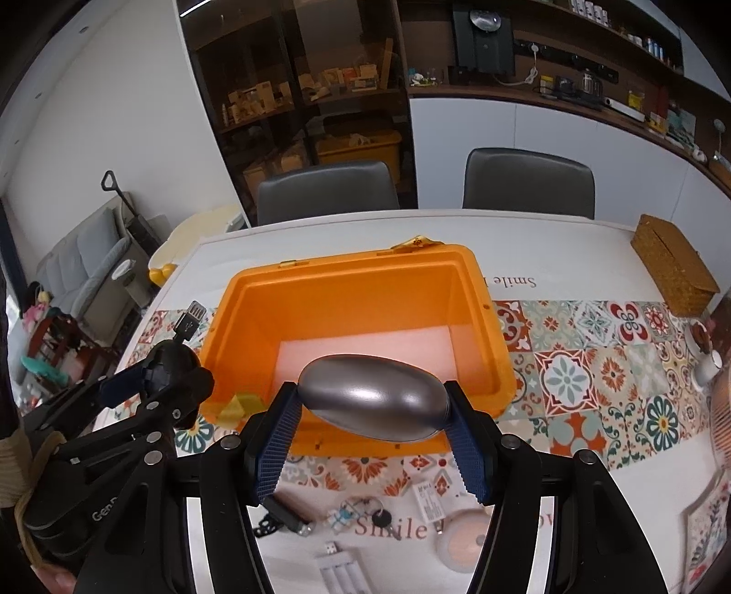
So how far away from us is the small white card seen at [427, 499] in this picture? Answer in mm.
Roughly 236 mm.

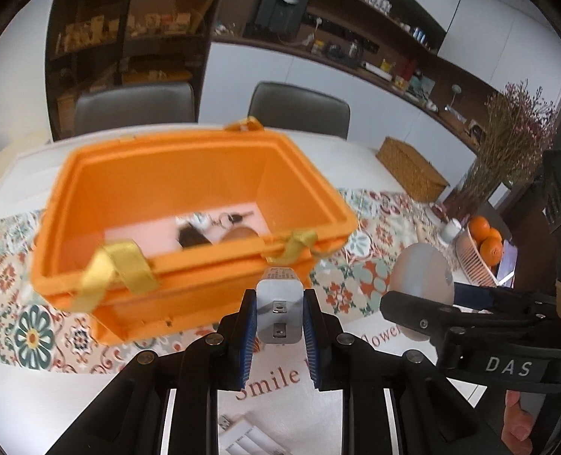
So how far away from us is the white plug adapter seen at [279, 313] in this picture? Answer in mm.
Roughly 109 mm.

